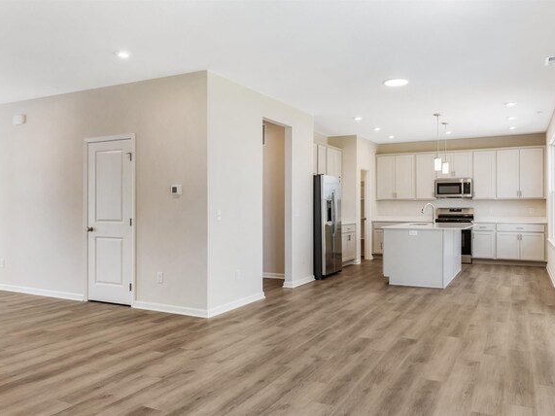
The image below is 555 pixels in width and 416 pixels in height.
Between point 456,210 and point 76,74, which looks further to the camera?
point 456,210

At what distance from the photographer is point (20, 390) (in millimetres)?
2872

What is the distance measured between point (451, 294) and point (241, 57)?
410cm

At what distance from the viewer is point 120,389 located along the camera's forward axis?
9.43 ft

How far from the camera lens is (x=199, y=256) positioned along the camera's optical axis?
4.80 m

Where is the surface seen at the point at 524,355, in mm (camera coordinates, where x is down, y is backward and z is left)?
(1161, -3547, -1947)

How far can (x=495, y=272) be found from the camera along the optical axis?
7.98 meters

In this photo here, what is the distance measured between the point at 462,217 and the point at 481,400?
7346 millimetres

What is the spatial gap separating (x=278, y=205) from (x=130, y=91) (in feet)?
9.77

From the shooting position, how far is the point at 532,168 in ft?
29.1

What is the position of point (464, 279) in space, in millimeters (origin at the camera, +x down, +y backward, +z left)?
(1149, -7229, -3001)

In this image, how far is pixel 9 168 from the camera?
6.24m

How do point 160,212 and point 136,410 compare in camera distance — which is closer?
point 136,410

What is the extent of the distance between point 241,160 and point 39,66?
234 cm

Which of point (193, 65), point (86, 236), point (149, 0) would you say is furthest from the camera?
point (86, 236)

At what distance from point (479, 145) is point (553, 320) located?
5730 millimetres

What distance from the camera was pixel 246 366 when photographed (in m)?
3.29

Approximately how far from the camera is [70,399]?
2.72 meters

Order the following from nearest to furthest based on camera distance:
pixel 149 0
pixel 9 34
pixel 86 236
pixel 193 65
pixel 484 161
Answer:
1. pixel 149 0
2. pixel 9 34
3. pixel 193 65
4. pixel 86 236
5. pixel 484 161

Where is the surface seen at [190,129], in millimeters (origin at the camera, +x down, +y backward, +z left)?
(-850, -4872, 940)

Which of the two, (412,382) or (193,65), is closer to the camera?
(412,382)

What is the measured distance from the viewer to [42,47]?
4079mm

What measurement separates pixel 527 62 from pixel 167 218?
13.4 feet
